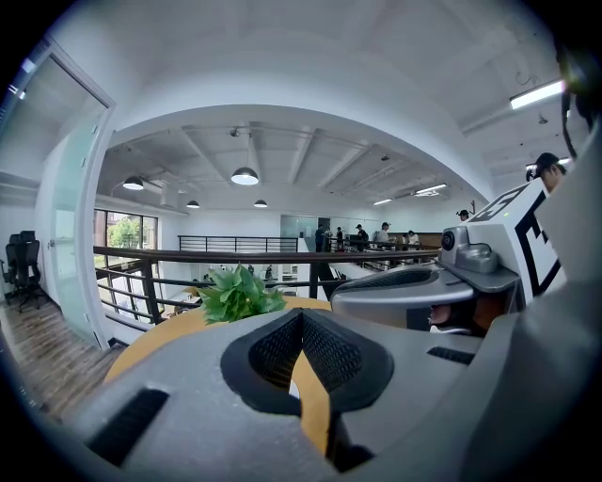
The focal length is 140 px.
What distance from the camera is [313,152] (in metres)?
3.807

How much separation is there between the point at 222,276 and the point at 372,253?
1.138 meters

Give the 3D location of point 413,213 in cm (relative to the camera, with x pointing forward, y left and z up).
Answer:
(537.7, -507.4, 118.7)

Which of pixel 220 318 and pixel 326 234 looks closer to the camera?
pixel 220 318

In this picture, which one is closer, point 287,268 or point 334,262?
point 334,262

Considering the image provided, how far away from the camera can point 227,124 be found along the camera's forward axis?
1.970 metres

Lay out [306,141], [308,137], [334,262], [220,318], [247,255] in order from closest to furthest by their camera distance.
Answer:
[220,318], [247,255], [334,262], [308,137], [306,141]

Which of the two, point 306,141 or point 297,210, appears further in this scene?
point 297,210

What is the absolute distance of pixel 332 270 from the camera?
638.9 cm

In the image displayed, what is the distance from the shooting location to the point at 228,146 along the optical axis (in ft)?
10.448

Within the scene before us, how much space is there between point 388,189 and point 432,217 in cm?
223.9

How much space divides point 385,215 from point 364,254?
6.897 m

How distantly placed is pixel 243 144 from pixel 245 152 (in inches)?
14.17

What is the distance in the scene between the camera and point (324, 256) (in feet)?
3.401

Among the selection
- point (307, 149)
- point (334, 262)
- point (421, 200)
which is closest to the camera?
point (334, 262)

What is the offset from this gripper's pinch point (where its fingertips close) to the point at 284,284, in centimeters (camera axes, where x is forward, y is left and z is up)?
(90.3, 12.6, -27.9)

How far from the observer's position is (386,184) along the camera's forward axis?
5.172 m

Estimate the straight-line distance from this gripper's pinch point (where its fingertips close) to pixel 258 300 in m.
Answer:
0.369

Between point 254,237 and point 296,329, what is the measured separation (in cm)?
621.2

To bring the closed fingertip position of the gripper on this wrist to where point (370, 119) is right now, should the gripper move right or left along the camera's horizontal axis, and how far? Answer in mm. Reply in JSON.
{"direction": "right", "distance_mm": 652}

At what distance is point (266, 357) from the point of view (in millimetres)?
68

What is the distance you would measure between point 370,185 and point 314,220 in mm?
2858

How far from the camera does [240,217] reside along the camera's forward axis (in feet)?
19.178

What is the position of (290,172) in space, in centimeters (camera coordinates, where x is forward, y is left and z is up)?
(520.7, 40.7, 259.4)

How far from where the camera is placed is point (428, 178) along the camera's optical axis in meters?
3.862

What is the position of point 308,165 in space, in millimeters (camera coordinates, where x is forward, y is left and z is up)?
(4571, -286, 2566)

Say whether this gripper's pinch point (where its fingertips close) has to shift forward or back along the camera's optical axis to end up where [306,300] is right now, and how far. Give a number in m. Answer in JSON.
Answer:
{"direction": "forward", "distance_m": 0.665}
